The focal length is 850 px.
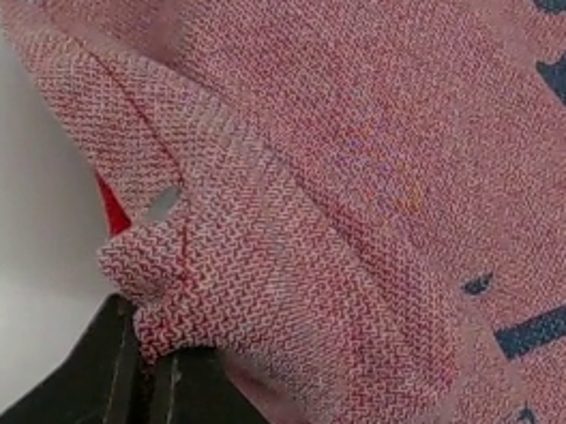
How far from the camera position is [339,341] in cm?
14.0

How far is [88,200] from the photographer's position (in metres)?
0.35

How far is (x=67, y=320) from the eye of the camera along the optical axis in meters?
0.34

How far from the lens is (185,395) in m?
0.10

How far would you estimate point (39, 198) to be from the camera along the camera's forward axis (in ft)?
1.12

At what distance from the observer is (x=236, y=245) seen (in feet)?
0.43
